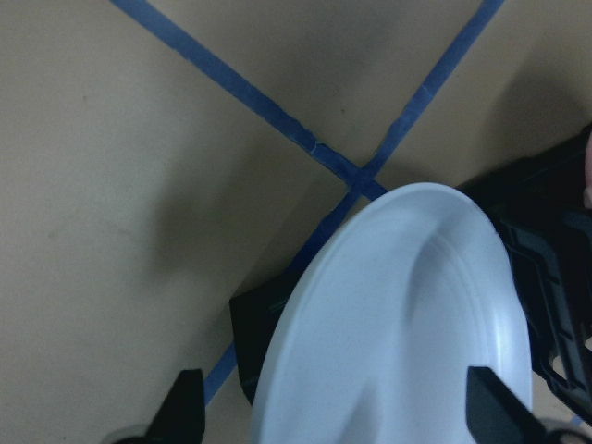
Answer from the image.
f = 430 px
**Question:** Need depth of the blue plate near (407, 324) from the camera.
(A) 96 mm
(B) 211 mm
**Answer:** B

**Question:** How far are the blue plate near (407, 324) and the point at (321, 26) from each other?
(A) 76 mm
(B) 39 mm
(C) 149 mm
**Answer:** C

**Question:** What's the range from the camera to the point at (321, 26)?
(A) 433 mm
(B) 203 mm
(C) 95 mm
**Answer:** B

